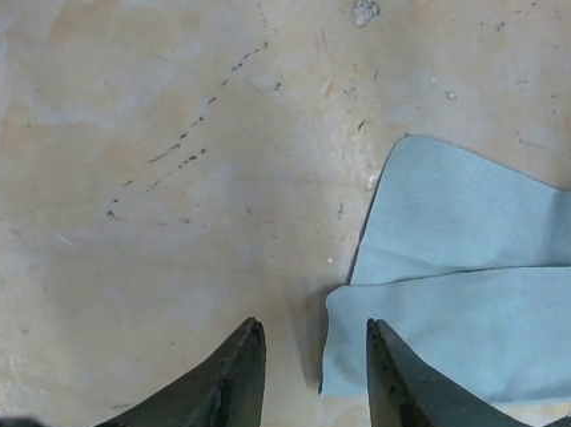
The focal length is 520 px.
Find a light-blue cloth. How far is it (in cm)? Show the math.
Position in the image: (521, 333)
Edges: (499, 402), (511, 171)
Apparent size = sqrt((511 - 499)^2 + (402 - 171)^2) = 231 px
Real size: about 8.5 cm
Depth = focal length * real size / apparent size = 520 * 8.5 / 231 = 19.1 cm
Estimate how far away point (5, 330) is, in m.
0.147
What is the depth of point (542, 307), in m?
0.194
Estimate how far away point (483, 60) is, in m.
0.171
